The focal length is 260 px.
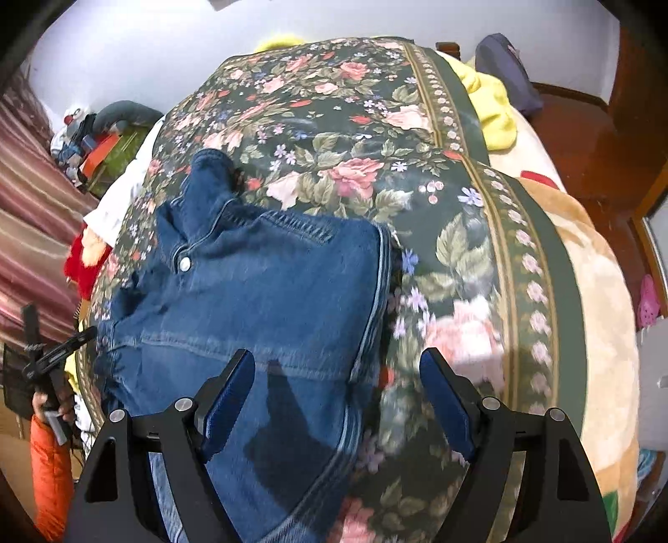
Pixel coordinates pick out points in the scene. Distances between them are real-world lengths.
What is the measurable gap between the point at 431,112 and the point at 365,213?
0.586 ft

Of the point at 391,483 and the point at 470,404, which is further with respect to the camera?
the point at 391,483

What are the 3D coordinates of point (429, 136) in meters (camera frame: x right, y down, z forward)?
(0.104, -0.162, 0.239)

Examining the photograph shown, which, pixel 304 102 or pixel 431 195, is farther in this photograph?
pixel 304 102

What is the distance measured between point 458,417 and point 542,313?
10.1 cm

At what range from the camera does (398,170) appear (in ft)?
0.612

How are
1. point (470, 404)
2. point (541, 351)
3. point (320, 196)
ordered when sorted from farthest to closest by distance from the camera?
point (320, 196), point (541, 351), point (470, 404)

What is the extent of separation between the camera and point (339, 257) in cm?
17.1

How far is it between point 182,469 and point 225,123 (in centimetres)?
60.2

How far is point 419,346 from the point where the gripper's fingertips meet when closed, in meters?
0.058

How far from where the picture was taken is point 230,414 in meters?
0.082

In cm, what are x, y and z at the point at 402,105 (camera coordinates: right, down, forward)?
(8.5, -22.6, 26.5)

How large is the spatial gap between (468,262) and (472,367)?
6.7cm

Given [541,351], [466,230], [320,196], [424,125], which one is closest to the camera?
[541,351]

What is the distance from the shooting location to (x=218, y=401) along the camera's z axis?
0.076 metres

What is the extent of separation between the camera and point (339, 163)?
21.9 cm

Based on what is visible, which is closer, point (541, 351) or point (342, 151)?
point (541, 351)

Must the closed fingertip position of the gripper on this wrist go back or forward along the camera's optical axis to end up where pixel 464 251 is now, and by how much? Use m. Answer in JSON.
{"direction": "forward", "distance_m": 0.023}

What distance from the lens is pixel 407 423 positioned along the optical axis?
0.459ft

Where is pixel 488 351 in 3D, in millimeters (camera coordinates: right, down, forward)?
(91, 42, 130)

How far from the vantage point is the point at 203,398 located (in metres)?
0.076

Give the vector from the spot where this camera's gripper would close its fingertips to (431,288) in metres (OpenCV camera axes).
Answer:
(0.061, -0.032, 0.031)

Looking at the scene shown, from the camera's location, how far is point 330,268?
0.172 metres

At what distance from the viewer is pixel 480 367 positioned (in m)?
0.130

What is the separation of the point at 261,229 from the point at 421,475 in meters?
0.221

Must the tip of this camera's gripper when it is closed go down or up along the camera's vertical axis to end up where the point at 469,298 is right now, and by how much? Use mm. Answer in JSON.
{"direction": "up", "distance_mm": 26}

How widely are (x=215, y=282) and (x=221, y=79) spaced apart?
583 millimetres
